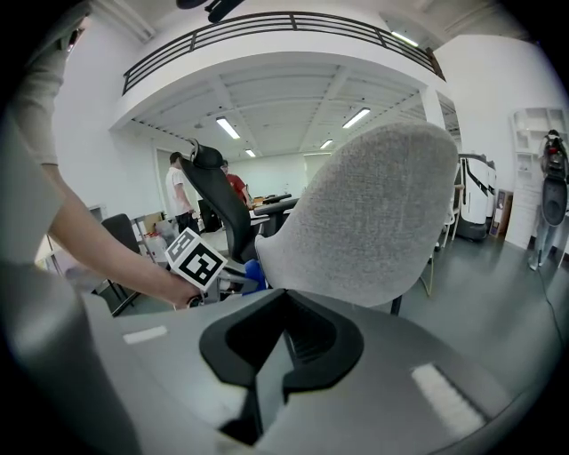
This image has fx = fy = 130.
<question>The surface at (396, 222) or the surface at (380, 118): which one is farther away from the camera?
[a] the surface at (396, 222)
[b] the surface at (380, 118)</question>
<answer>[b]</answer>
<question>The surface at (216, 109) or the surface at (202, 139): which one is farther away from the camera?
[a] the surface at (202, 139)
[b] the surface at (216, 109)</question>
<answer>[a]</answer>
<question>The surface at (206, 112) or the surface at (331, 124): which one is farther away from the camera?
[a] the surface at (331, 124)
[b] the surface at (206, 112)</question>
<answer>[a]</answer>
<question>How far is it from the surface at (331, 124) over to the surface at (396, 222)?
[a] 2.5 meters
[b] 5.0 meters</question>
<answer>[b]</answer>
<question>How far is the surface at (202, 139) to the surface at (206, 112)?
[a] 1.7 meters
[b] 2.8 meters</question>
<answer>[a]</answer>
<question>The surface at (305, 259) is how far from the camera?
[a] 0.1 meters
[b] 0.2 meters</question>
<answer>[b]</answer>
<question>Straight-line distance, the surface at (305, 259) to the surface at (216, 109)?
[a] 1.7 meters
[b] 7.0 meters
[c] 3.5 meters
[d] 0.9 meters</question>
<answer>[c]</answer>
